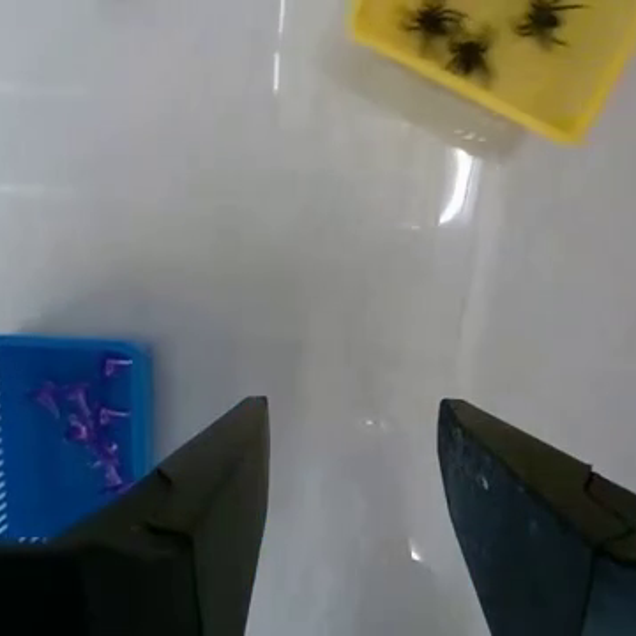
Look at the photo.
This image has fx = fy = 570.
how much do we shift the wrist sideways to center the fingers on the yellow basket at (548, 85)
Roughly is fine.
Just about 11 centimetres right.

If the gripper moves 52 centimetres in the direction it points, is it still short of the black spider at (539, 25), or not? Answer yes or no.
No.

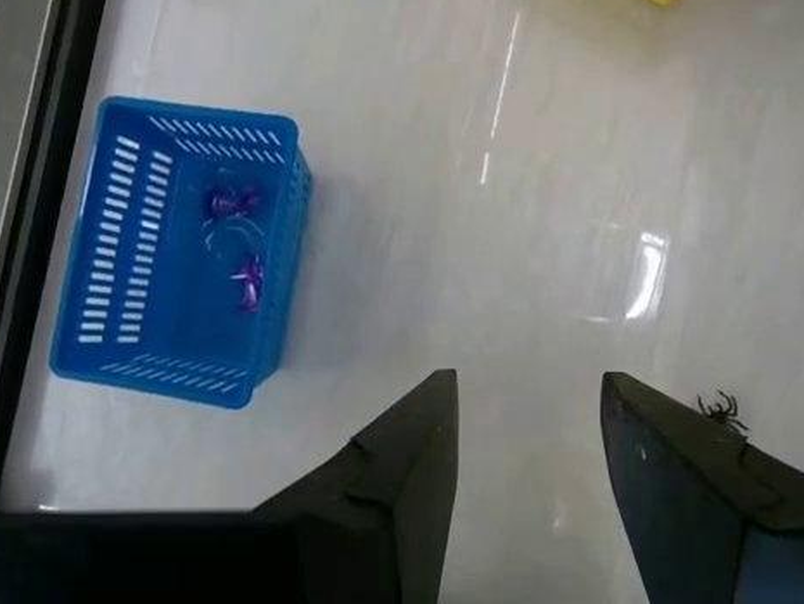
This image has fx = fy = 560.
how much do we shift the wrist sideways to center the fingers on the blue basket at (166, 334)
Roughly is fine.
Just about 20 centimetres left.

If the gripper moves 10 centimetres in the direction it points, is it still short of the blue basket, or not? Answer yes or no.
Yes.

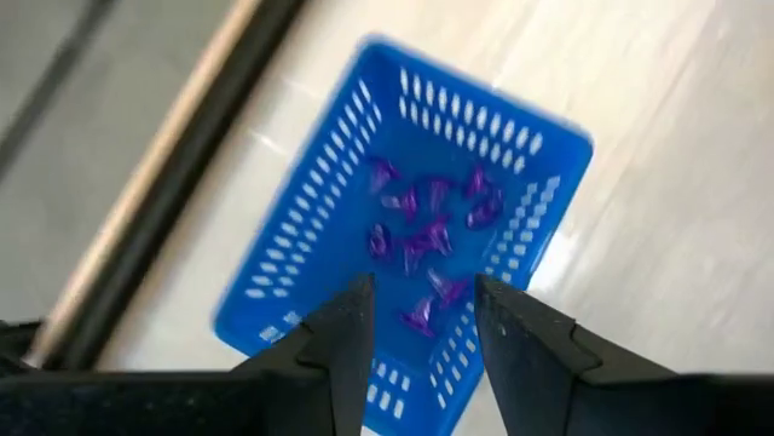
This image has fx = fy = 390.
If the gripper moves 18 centimetres in the direction it points, is it still short of the blue basket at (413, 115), or not? Answer yes or no.
No.

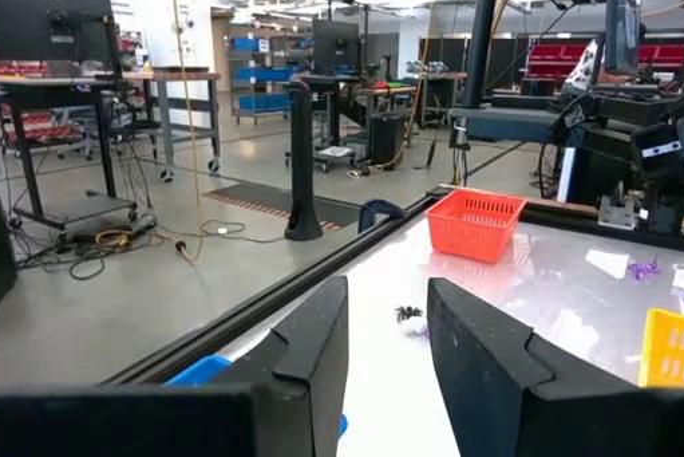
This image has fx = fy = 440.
If the gripper moves 10 centimetres in the direction it points, is it still short of the black spider, or not? Answer yes or no.
Yes.

